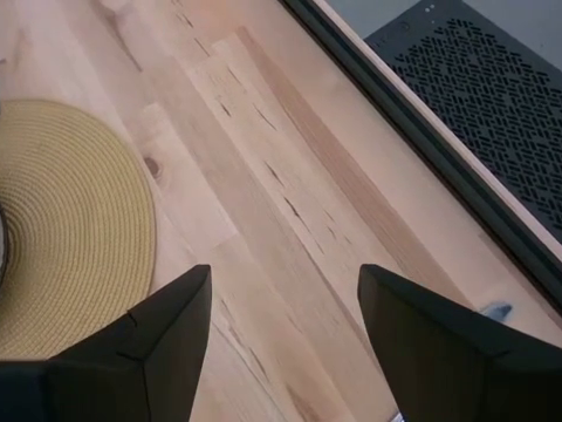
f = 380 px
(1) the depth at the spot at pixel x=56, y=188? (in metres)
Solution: Around 0.372 metres
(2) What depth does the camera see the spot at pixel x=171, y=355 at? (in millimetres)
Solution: Around 67 millimetres
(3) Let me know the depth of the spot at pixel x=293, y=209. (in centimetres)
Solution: Around 35.9 centimetres
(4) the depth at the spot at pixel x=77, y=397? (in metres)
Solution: Around 0.037 metres
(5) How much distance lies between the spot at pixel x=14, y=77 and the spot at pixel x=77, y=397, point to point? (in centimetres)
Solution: Around 52.2 centimetres
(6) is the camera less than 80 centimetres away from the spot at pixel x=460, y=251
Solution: Yes
